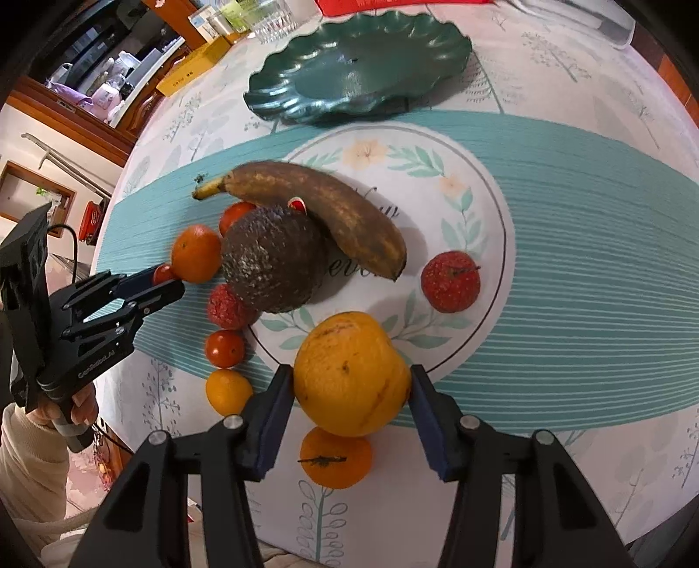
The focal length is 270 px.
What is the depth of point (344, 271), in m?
0.17
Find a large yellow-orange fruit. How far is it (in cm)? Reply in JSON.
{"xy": [352, 374], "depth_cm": 10.3}
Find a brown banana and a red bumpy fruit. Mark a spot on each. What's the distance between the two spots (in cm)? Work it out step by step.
Brown banana: pixel (323, 206), depth ≈ 14.1 cm
Red bumpy fruit: pixel (450, 282), depth ≈ 12.2 cm
Difference in the image plane ≈ 7.7 cm
Depth difference = 14.1 - 12.2 = 1.9 cm
Distance = √(difference in the image plane² + depth difference²) = √(7.7² + 1.9²) = 7.9 cm
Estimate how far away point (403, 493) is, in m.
0.13
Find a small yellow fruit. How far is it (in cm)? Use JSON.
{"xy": [228, 391], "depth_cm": 15.1}
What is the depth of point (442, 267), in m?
0.12
